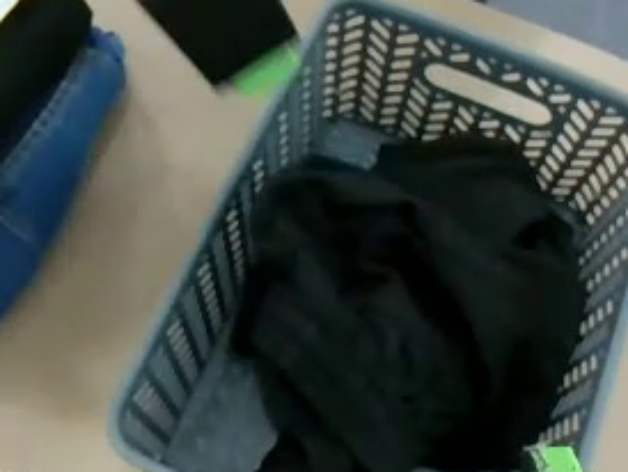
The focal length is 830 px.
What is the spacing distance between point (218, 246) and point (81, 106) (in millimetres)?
152

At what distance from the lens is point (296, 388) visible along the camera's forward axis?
1.258 ft

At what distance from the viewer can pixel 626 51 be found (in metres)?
1.77

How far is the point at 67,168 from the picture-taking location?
1.706 feet

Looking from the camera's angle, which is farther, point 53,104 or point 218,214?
point 53,104

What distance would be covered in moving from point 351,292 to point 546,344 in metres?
0.11

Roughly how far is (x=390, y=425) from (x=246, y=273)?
16.2 centimetres

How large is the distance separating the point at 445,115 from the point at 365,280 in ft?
0.61

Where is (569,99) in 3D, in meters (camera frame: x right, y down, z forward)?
(0.155, -0.084, 0.488)

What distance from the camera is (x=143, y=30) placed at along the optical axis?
0.62 meters

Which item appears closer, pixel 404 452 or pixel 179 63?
pixel 404 452

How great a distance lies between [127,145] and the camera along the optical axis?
1.899 feet

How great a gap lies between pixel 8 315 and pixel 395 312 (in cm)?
27.0

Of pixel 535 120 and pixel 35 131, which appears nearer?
pixel 35 131

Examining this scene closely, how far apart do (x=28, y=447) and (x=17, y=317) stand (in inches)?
3.43

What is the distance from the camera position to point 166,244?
54.9 centimetres

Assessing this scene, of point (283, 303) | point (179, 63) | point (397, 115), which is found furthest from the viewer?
point (179, 63)

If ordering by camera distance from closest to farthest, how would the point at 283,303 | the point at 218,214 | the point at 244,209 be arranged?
the point at 283,303, the point at 218,214, the point at 244,209

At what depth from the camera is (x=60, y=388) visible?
503mm

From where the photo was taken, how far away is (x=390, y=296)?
0.40m

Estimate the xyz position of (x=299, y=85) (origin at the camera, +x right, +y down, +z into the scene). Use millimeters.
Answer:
(-9, -87, 480)

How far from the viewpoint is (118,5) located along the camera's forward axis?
24.89 inches

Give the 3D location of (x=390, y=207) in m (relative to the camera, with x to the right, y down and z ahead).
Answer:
(0.036, -0.014, 0.395)
